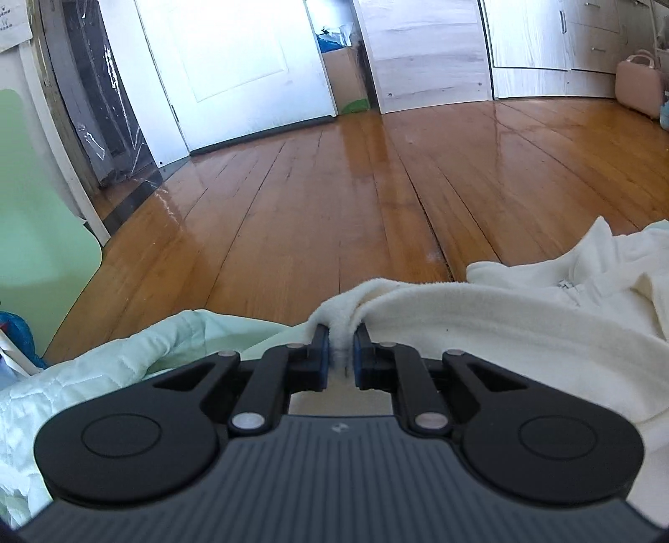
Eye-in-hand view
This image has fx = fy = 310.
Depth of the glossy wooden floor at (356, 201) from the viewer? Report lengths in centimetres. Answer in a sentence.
The camera sees the glossy wooden floor at (356, 201) at a depth of 53.7 centimetres.
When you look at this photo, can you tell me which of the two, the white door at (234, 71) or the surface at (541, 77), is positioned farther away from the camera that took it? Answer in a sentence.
Of the pair the white door at (234, 71) and the surface at (541, 77), the one farther out is the white door at (234, 71).
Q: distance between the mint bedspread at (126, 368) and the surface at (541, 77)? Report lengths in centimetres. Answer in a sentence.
distance from the mint bedspread at (126, 368) to the surface at (541, 77) is roughly 145.9 centimetres
